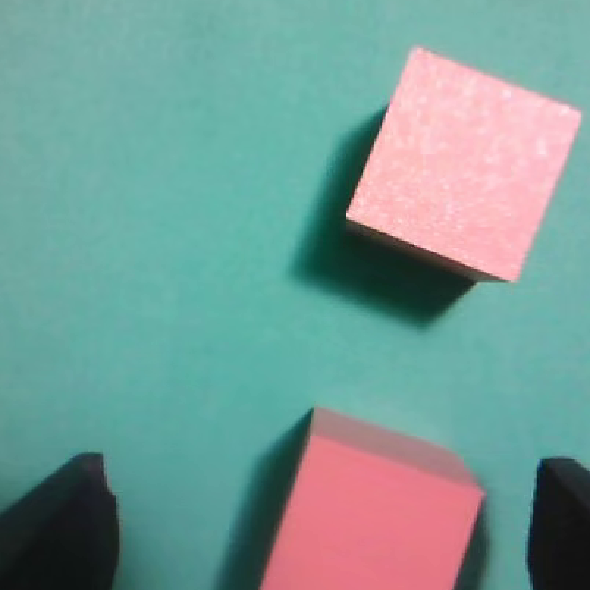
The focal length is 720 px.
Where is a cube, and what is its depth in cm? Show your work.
Pixel: (383, 505)
Edge pixels: (287, 507), (460, 563)
Size in pixels = √((460 - 287)² + (563 - 507)²) = 182 px
True size ≈ 3.0 cm
Distance = focal length × true size / size in pixels = 720 × 3.0 / 182 = 11.9 cm
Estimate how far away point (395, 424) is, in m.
0.152
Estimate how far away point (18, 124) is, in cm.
15.7
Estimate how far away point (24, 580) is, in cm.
8.5
